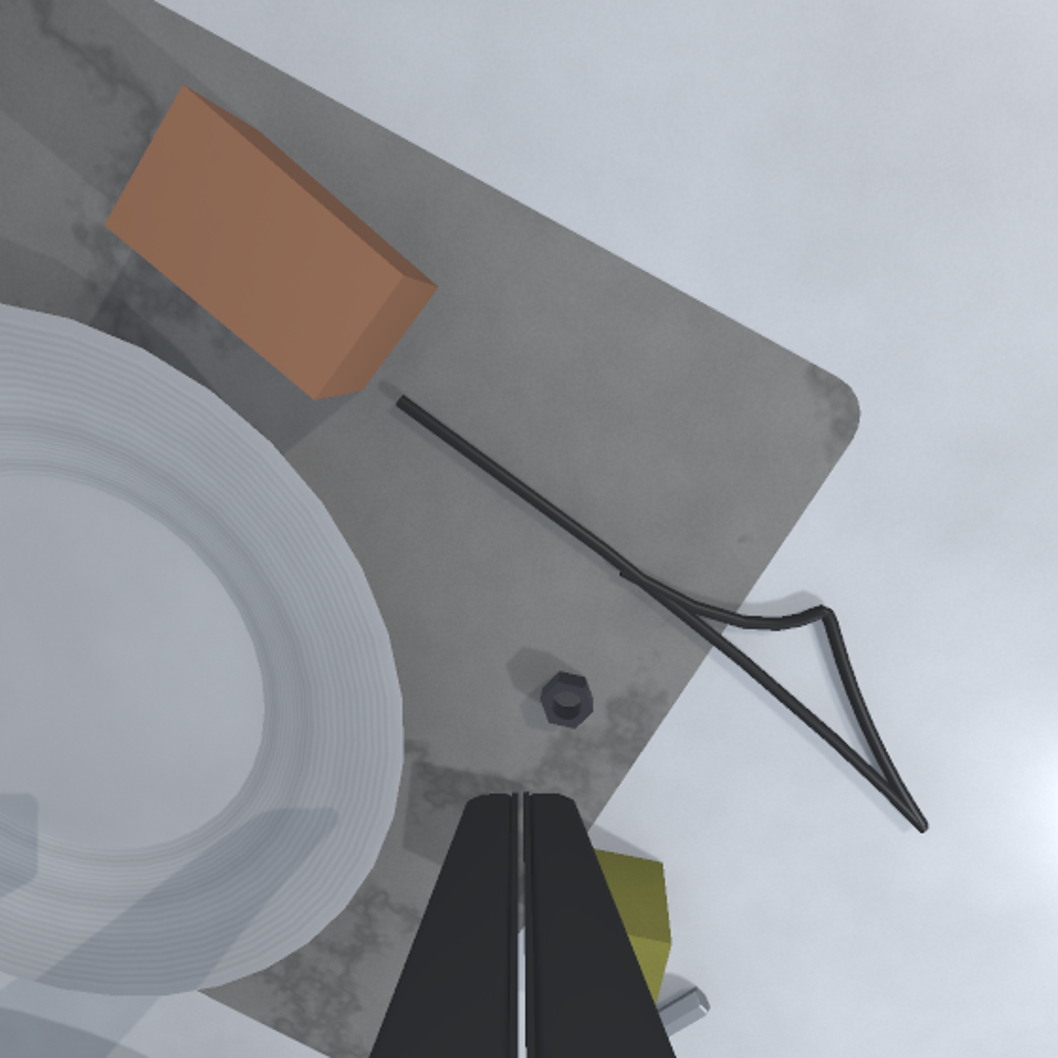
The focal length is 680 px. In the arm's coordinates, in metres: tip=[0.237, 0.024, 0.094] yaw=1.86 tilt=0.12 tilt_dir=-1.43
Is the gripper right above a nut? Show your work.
Nut: at (567, 713)
Spot straight below the gripper: (554, 616)
Error right in the image ≈ 0.004 m
Error up in the image ≈ -0.027 m
Image right, in the arm's axes = (cos(yaw), sin(yaw)) = (cos(1.86), sin(1.86)) = (-0.285, 0.958)
Image up, in the arm's axes = (-sin(yaw), cos(yaw)) = (-0.958, -0.285)
Move = error right × image right + error up × image up = 0.004 × (-0.285, 0.958) + (-0.027) × (-0.958, -0.285) = (0.025, 0.012) m
New position = tip + move = (0.237, 0.024) + (0.025, 0.012) = (0.262, 0.036) m
Distance to move = √(0.025² + 0.012²) = 0.028 m
Lined up (within 0.02 m)? 0.028 ≥ 0.02, so no
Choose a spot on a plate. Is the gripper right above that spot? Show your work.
Plate: at (172, 681)
Spot straight below the gripper: (554, 616)
Error right in the image ≈ -0.112 m
Error up in the image ≈ -0.024 m
Image right, in the arm's axes = (cos(yaw), sin(yaw)) = (cos(1.86), sin(1.86)) = (-0.285, 0.958)
Image up, in the arm's axes = (-sin(yaw), cos(yaw)) = (-0.958, -0.285)
Move = error right × image right + error up × image up = -0.112 × (-0.285, 0.958) + (-0.024) × (-0.958, -0.285) = (0.055, -0.100) m
New position = tip + move = (0.237, 0.024) + (0.055, -0.100) = (0.292, -0.076) m
Distance to move = √(0.055² + (-0.100)²) = 0.114 m
Lined up (within 0.02 m)? 0.114 ≥ 0.02, so no
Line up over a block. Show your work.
Block: at (267, 250)
Spot straight below the gripper: (554, 616)
Error right in the image ≈ -0.058 m
Error up in the image ≈ 0.090 m
Image right, in the arm's axes = (cos(yaw), sin(yaw)) = (cos(1.86), sin(1.86)) = (-0.285, 0.958)
Image up, in the arm's axes = (-sin(yaw), cos(yaw)) = (-0.958, -0.285)
Move = error right × image right + error up × image up = -0.058 × (-0.285, 0.958) + 0.090 × (-0.958, -0.285) = (-0.070, -0.081) m
New position = tip + move = (0.237, 0.024) + (-0.070, -0.081) = (0.167, -0.057) m
Distance to move = √((-0.070)² + (-0.081)²) = 0.107 m
Lined up to begin with (within 0.02 m)? 0.107 ≥ 0.02, so no
